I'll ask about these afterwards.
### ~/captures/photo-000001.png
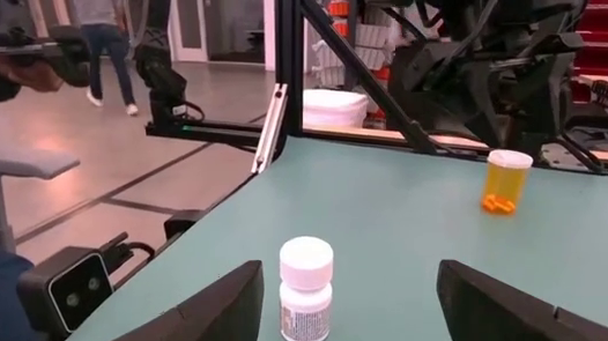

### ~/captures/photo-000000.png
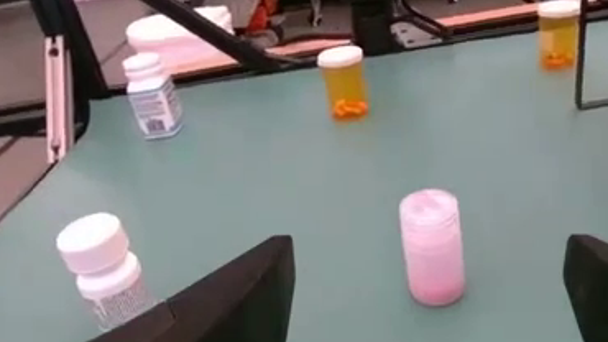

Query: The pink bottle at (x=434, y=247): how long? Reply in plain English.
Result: The actual length of the pink bottle at (x=434, y=247) is close to 2.7 inches.
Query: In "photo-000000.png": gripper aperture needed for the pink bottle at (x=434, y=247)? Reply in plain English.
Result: A grasp on the pink bottle at (x=434, y=247) requires a jaw opening of about 1.3 inches.
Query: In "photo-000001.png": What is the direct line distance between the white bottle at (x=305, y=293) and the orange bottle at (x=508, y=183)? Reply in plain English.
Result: The segment joining the white bottle at (x=305, y=293) and the orange bottle at (x=508, y=183) has a length of 11.7 inches.
